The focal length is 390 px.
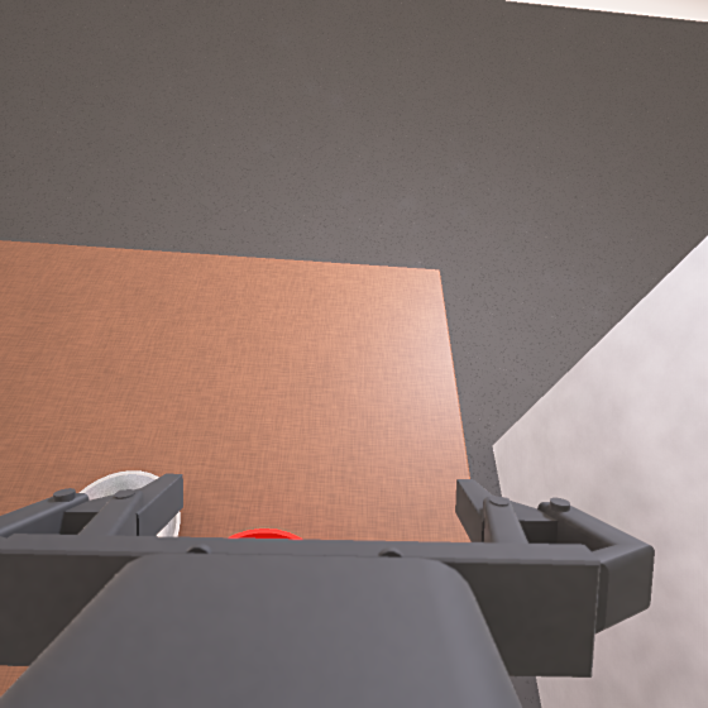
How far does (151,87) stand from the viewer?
210.4 centimetres

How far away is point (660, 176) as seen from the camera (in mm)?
1997

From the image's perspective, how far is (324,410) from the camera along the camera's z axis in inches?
16.13

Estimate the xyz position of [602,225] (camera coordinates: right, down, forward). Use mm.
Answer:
(1094, -565, 1729)

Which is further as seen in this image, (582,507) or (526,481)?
(526,481)

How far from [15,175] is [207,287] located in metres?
1.779

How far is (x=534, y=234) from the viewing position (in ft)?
5.442

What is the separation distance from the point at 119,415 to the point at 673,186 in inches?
100.77

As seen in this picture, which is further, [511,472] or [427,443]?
[511,472]

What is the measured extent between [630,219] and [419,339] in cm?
184.5

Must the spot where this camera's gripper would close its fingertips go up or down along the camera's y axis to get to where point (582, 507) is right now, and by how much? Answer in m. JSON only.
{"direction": "down", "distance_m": 0.237}

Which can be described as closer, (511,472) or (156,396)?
(156,396)

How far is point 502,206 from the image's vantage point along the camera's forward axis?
175.1 centimetres

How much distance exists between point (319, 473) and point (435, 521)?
0.377 ft

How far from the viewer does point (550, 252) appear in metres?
1.603

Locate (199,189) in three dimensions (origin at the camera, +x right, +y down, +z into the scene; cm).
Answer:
(-65.4, -69.6, 165.8)

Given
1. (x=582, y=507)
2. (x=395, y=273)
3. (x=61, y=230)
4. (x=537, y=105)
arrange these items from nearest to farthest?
1. (x=395, y=273)
2. (x=582, y=507)
3. (x=61, y=230)
4. (x=537, y=105)

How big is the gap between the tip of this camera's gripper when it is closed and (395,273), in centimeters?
44.1

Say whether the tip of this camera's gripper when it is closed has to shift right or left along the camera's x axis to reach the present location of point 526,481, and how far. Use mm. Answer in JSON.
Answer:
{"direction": "right", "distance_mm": 413}

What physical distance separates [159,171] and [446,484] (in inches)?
73.41

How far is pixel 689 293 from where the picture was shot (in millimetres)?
520

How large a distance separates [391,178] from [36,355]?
1.683m

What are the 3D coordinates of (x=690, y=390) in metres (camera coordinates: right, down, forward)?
(0.438, 0.047, 0.511)

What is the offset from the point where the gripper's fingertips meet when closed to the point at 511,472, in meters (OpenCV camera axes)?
(0.409, 0.257, 0.874)

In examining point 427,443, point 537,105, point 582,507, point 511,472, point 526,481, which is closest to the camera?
point 427,443

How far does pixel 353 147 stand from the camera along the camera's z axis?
1.930 m

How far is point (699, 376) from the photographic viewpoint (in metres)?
0.500
